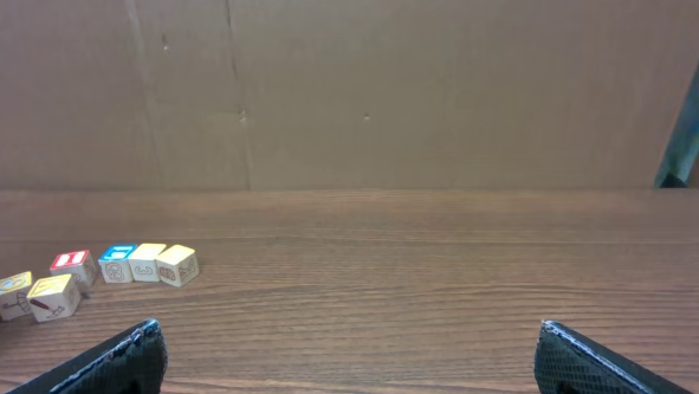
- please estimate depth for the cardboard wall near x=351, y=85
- 0.561 m
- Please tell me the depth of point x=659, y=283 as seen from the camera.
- 0.399 m
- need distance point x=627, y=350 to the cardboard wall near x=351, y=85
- 0.443 m
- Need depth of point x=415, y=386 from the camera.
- 0.291 m
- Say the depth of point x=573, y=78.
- 0.547 m
